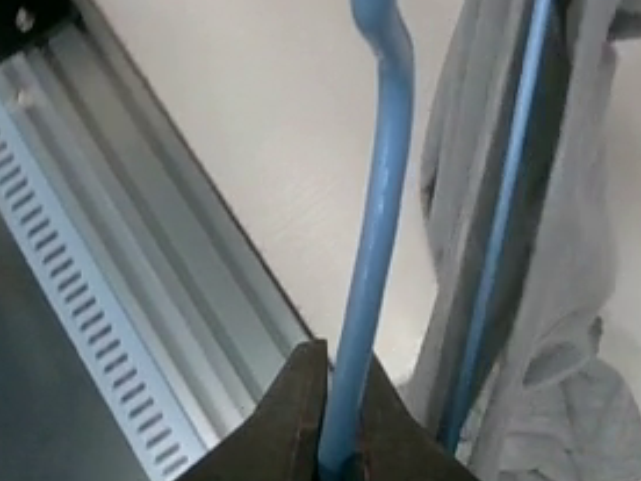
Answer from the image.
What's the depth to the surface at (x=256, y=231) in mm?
587
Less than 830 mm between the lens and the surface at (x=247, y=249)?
Yes.
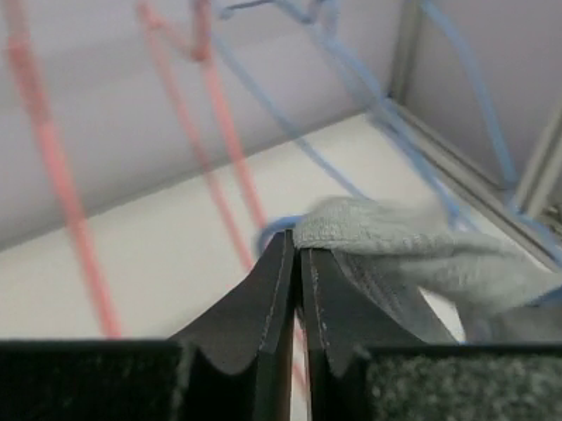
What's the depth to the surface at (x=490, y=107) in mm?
820
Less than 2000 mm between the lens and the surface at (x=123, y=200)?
Yes.
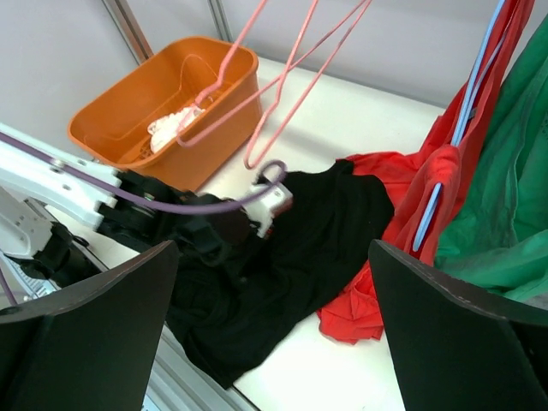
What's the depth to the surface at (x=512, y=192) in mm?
388
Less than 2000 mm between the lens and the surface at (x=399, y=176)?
Yes.
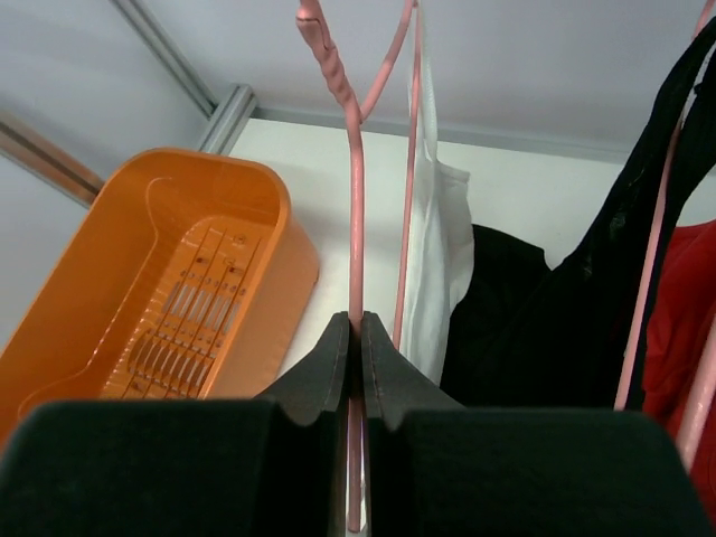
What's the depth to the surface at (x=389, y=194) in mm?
632
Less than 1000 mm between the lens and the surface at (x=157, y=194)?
Yes.
